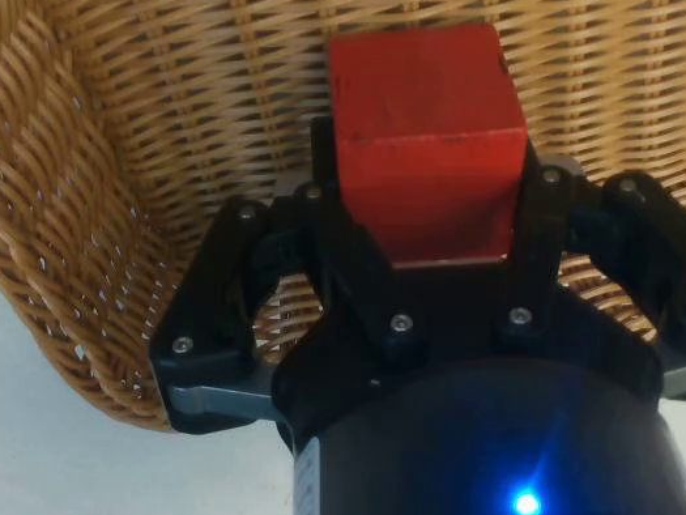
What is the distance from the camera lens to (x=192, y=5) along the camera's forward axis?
0.23 m

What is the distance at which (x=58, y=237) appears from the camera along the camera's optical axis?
0.24m

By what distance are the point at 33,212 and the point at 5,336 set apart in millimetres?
125

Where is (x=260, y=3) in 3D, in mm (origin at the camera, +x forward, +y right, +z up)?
(235, -24, 75)

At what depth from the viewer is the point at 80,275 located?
0.819 ft

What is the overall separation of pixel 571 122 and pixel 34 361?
0.24 metres

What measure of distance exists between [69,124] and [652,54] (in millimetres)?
186

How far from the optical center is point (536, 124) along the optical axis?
27.5 centimetres

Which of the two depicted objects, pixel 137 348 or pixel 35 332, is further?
pixel 137 348

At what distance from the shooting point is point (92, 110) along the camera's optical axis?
9.92 inches

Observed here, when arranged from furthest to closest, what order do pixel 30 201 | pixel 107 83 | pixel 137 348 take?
pixel 137 348 → pixel 107 83 → pixel 30 201

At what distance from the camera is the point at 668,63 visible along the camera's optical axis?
0.868ft

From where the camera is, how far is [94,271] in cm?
25.5

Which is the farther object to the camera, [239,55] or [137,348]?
[137,348]

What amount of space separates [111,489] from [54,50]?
259 millimetres

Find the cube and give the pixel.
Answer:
(427, 136)

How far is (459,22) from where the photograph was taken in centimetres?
24.7

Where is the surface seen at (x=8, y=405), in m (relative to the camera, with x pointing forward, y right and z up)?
(0.363, -0.153, -0.068)
